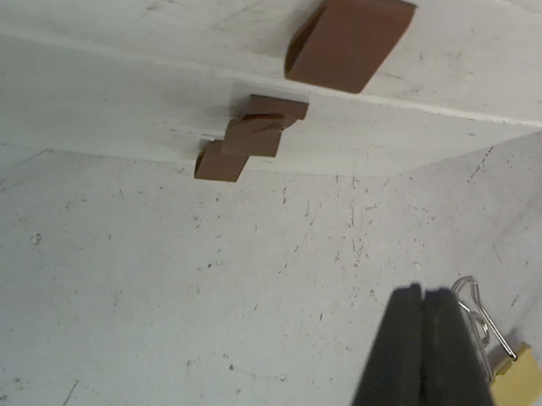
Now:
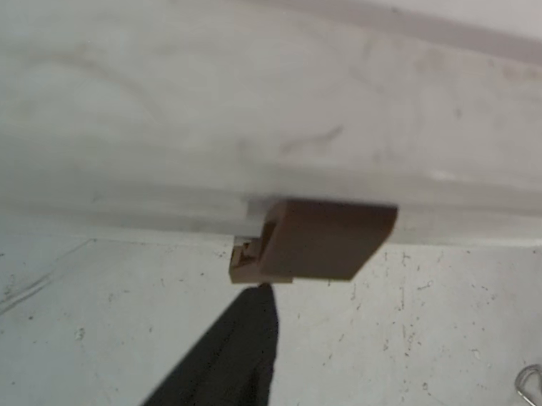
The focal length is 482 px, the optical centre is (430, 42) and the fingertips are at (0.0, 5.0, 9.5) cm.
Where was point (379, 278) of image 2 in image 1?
[331, 198]
